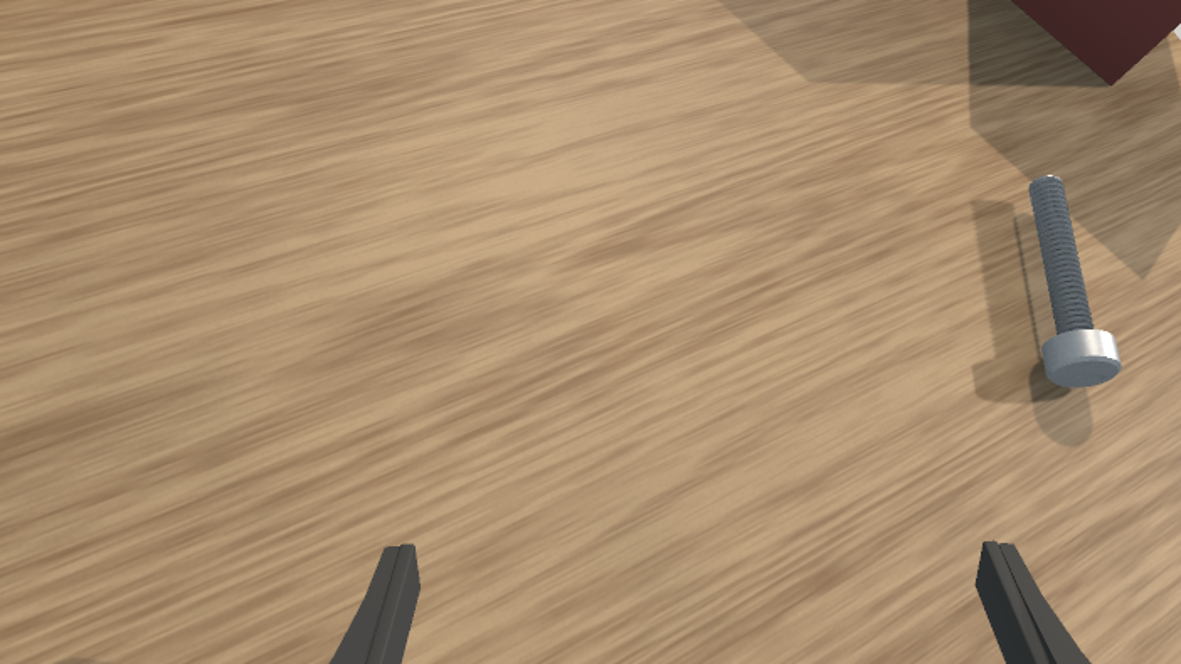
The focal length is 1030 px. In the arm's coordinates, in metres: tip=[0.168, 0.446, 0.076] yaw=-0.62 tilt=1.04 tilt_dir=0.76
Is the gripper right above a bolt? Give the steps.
Bolt: at (1075, 338)
Going straight down, the gripper lands at: (617, 617)
Error right in the image ≈ 0.098 m
Error up in the image ≈ 0.061 m
Image right, in the arm's axes = (cos(yaw), sin(yaw)) = (cos(-0.62), sin(-0.62)) = (0.814, -0.581)
Image up, in the arm's axes = (-sin(yaw), cos(yaw)) = (0.581, 0.814)
Move = error right × image right + error up × image up = 0.098 × (0.814, -0.581) + 0.061 × (0.581, 0.814) = (0.115, -0.007) m
Goal = tip + move = (0.168, 0.446) + (0.115, -0.007) = (0.283, 0.439) m
Distance to move = √(0.115² + (-0.007)²) = 0.115 m
Lined up (within 0.02 m)? 0.115 ≥ 0.02, so no
